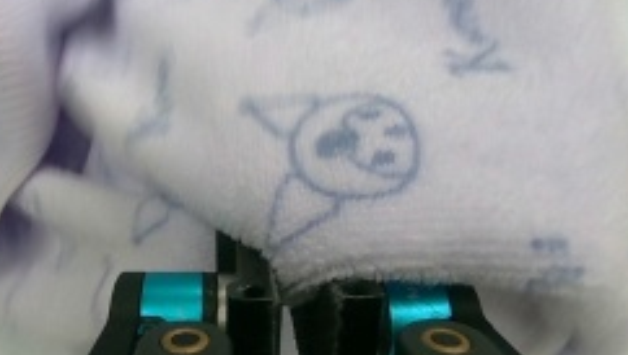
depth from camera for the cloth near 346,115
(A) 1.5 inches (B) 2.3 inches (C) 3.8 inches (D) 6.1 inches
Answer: C
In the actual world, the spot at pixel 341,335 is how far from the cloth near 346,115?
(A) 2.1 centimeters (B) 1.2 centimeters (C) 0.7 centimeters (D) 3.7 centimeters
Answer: D
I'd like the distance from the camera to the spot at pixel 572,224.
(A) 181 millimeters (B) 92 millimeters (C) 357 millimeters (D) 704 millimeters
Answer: B
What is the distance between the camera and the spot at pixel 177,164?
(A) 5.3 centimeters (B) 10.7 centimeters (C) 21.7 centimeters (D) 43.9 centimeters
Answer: B
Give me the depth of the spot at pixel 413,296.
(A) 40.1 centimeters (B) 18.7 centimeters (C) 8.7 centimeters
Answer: C
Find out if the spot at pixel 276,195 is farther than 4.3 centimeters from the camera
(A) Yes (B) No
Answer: A
